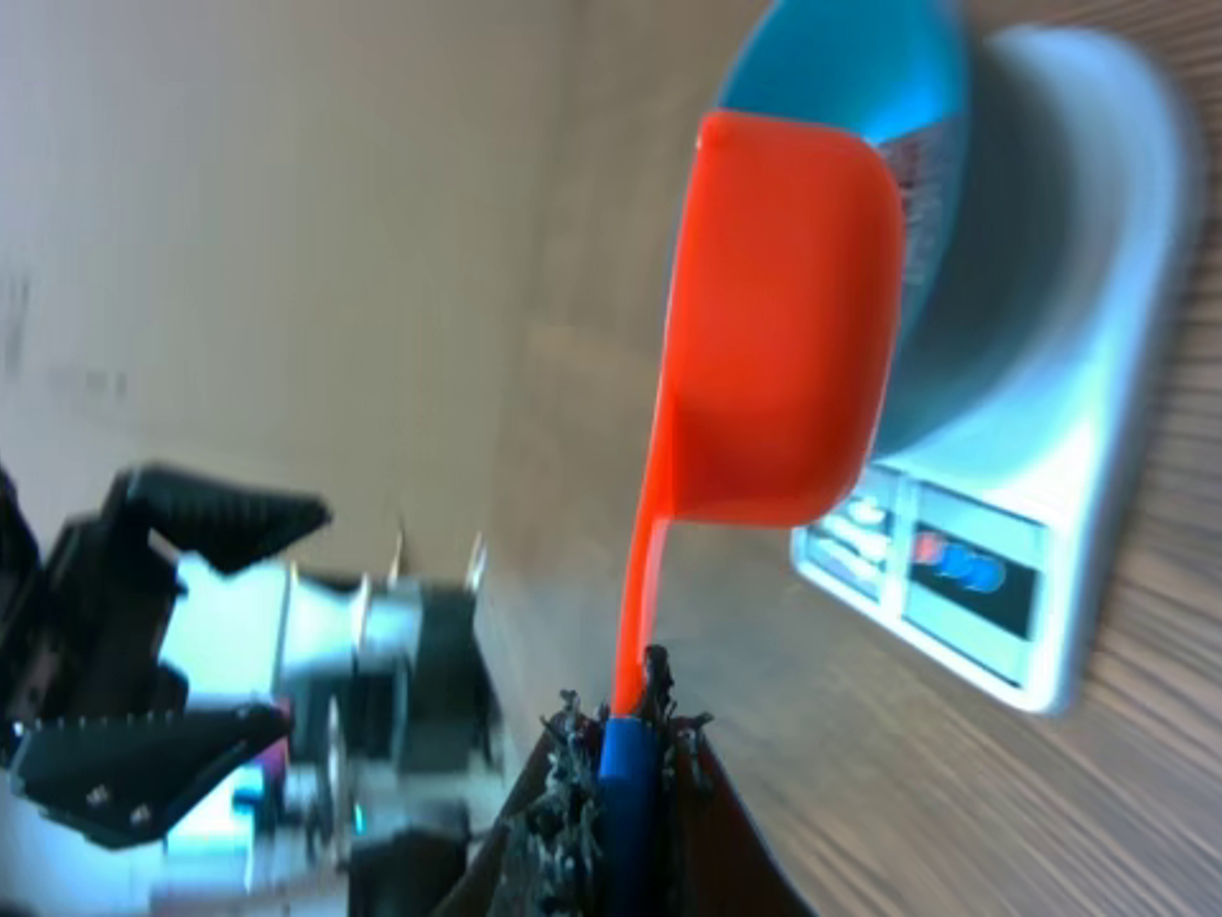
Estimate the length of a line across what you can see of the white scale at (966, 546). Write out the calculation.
True span ≈ 20.6 cm
Opposite edges: (920, 650), (1149, 61)
Span in pixels = sqrt((1149 - 920)^2 + (650 - 61)^2) = 632 px
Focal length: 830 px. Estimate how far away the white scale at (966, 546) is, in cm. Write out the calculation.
Depth = focal length * true span / span in pixels = 830 * 20.6 / 632 = 27.1 cm
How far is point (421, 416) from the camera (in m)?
1.049
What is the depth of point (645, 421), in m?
0.634
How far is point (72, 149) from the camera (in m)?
0.823
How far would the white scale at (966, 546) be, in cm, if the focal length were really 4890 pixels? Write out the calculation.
Depth = focal length * true span / span in pixels = 4890 * 20.6 / 632 = 159.4 cm
